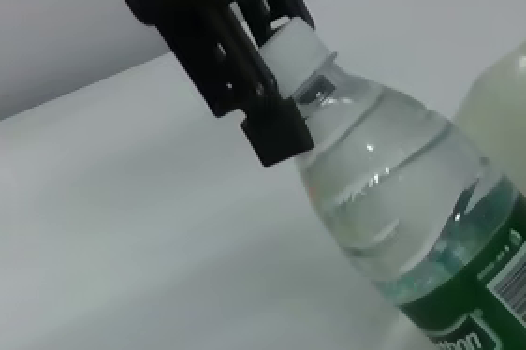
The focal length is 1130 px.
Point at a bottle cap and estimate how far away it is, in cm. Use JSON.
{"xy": [292, 53], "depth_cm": 37.2}
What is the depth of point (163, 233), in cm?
64.4
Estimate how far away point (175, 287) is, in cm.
59.3
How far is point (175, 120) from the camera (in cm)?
77.2
